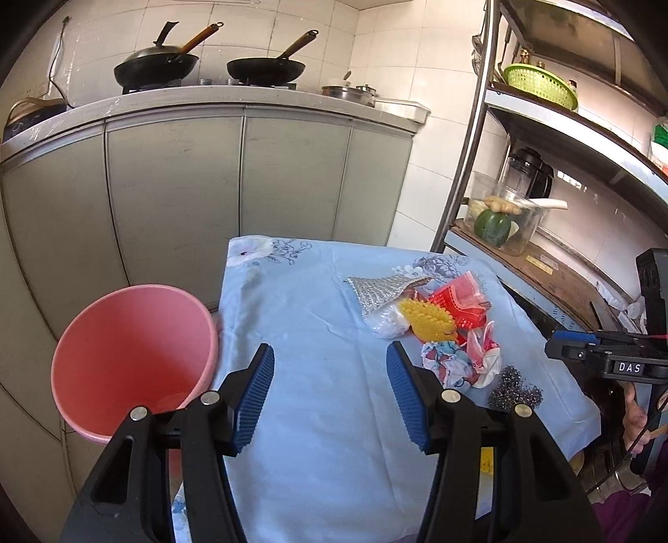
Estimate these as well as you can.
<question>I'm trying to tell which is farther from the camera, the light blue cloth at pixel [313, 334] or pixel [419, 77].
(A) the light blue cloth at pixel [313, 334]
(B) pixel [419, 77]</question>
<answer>(B)</answer>
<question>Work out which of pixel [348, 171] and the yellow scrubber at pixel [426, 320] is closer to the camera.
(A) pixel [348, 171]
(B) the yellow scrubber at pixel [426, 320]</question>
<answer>(B)</answer>
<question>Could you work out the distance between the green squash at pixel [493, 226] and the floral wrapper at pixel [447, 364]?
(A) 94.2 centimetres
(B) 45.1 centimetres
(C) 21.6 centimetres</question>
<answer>(B)</answer>
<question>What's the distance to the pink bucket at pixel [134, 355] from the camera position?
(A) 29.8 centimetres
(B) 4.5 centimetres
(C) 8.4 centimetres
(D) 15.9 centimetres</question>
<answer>(A)</answer>
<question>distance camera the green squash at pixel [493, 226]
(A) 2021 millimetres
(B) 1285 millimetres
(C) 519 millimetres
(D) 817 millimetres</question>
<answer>(C)</answer>
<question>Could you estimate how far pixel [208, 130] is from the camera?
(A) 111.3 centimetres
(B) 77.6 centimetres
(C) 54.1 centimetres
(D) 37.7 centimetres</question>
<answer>(C)</answer>
